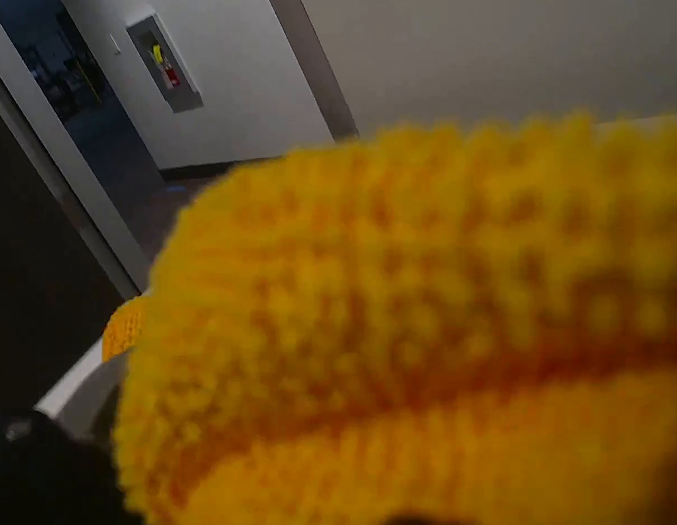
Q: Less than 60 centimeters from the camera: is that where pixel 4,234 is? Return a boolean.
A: False
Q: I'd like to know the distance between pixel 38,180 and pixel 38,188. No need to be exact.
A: Around 2 centimeters.
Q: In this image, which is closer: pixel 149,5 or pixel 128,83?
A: Pixel 149,5.
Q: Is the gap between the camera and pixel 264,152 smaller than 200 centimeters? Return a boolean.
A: False
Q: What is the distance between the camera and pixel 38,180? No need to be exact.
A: Around 117 centimeters.
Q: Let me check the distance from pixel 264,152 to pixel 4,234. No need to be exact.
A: Around 208 centimeters.
